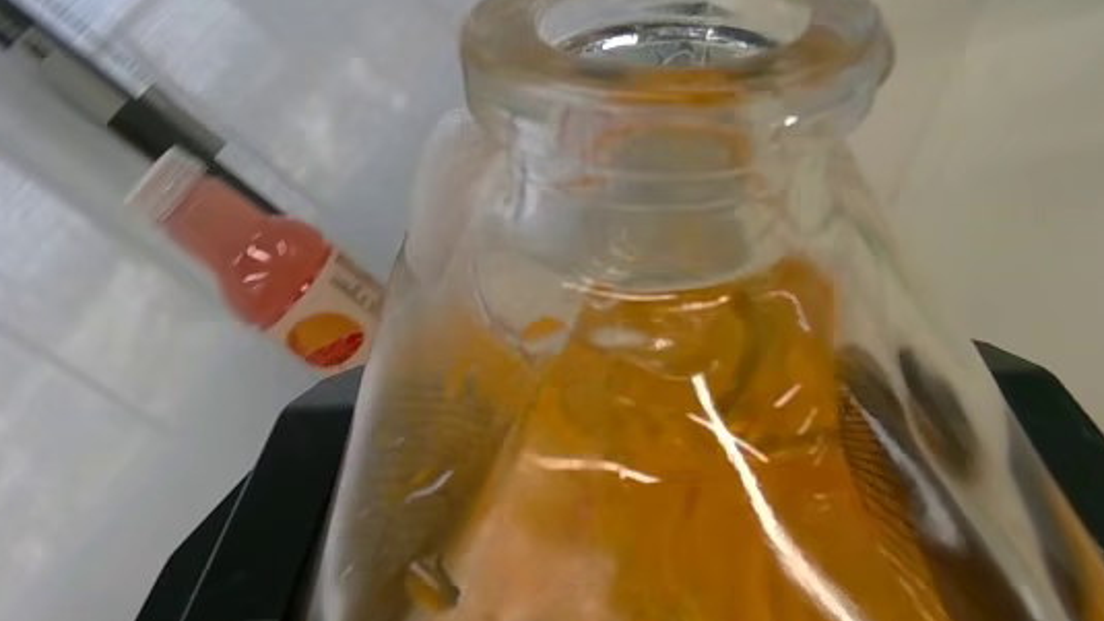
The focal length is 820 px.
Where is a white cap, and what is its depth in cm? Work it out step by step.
Position in the image: (172, 176)
Endpoints: (141, 215), (191, 155)
Apparent size = sqrt((191 - 141)^2 + (215 - 155)^2) = 78 px
Actual size ≈ 3.9 cm
Distance from the camera = focal length * actual size / apparent size = 820 * 3.9 / 78 = 41.0 cm
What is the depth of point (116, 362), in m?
0.616
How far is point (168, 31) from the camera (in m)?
0.661
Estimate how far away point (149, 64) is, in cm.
64.8
